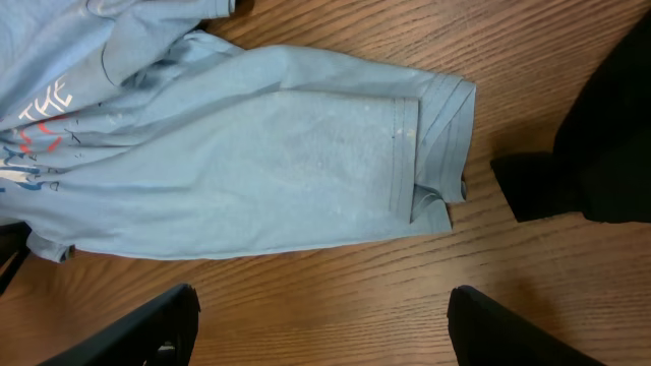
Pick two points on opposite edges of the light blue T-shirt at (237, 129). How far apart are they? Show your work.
Real span: about 19.4 cm
Edge pixels: (237, 47), (237, 255)
Apparent span = 255 - 47 = 208 px
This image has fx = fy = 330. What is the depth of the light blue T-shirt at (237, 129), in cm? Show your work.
Distance = focal length * real span / apparent span = 330 * 19.4 / 208 = 30.8 cm
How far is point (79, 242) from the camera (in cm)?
40.0
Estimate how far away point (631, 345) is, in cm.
23.0
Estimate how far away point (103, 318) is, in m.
0.438
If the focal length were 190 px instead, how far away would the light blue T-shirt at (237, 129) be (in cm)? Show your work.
Distance = focal length * real span / apparent span = 190 * 19.4 / 208 = 17.7 cm
